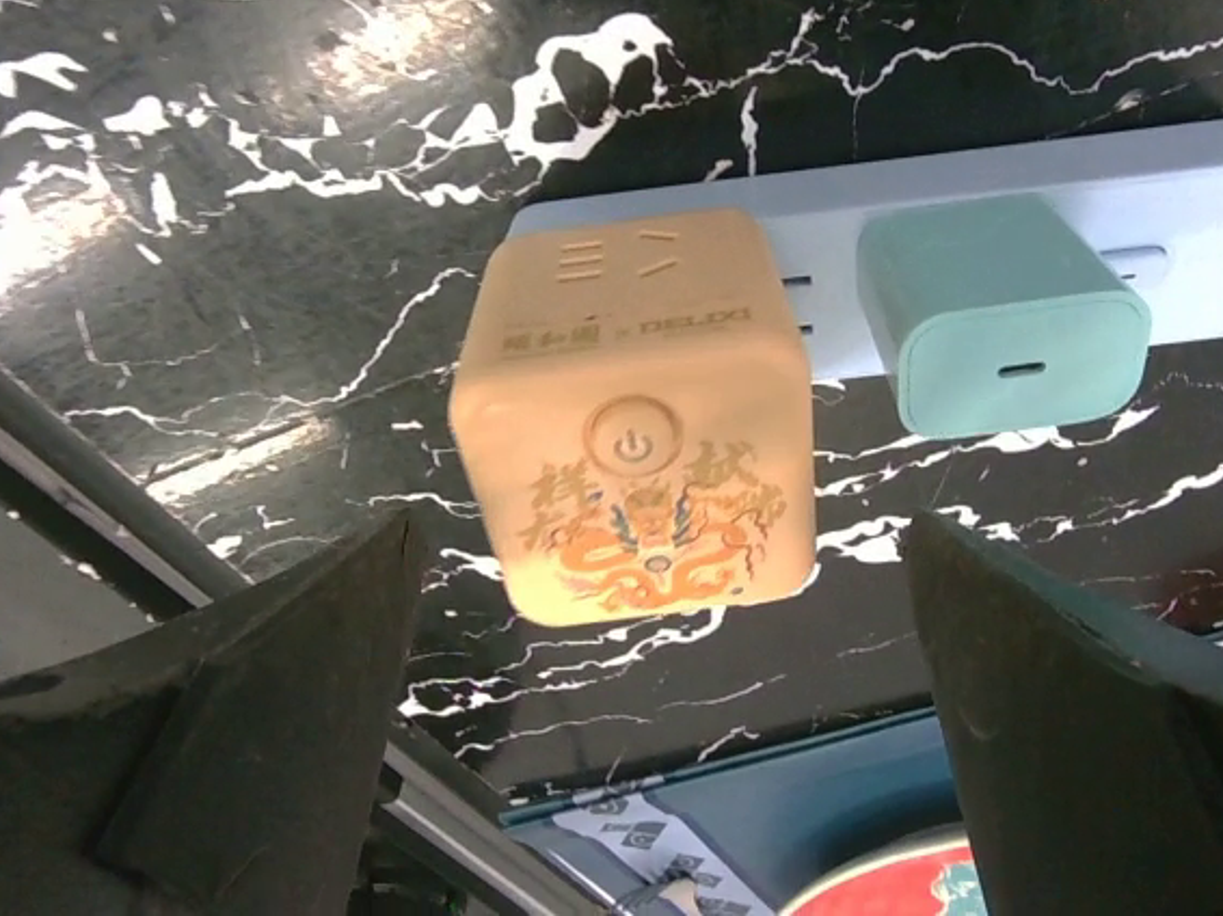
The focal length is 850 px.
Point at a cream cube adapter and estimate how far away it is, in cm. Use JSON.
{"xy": [632, 396], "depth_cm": 12.7}
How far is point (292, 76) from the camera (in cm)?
18.2
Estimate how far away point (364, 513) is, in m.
0.27
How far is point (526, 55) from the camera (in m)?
0.18
